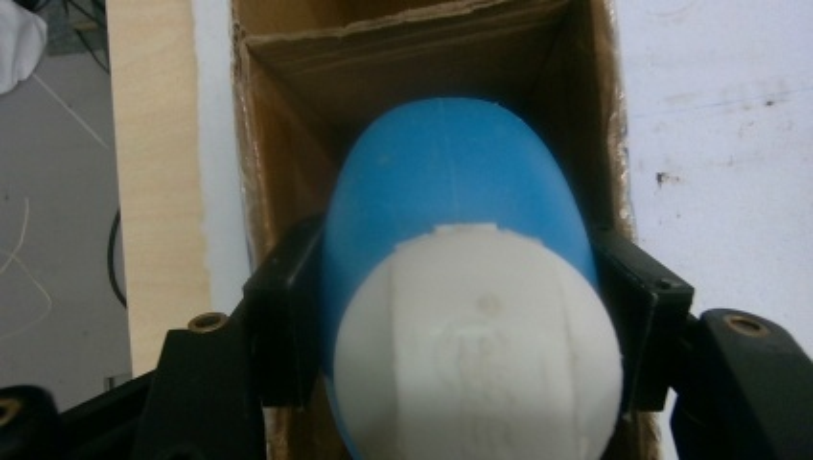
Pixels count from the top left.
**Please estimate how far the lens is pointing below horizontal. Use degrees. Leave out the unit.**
79

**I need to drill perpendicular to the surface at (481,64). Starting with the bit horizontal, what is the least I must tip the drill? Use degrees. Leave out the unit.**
3

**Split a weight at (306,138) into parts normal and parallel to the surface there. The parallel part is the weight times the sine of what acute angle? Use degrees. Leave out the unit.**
89

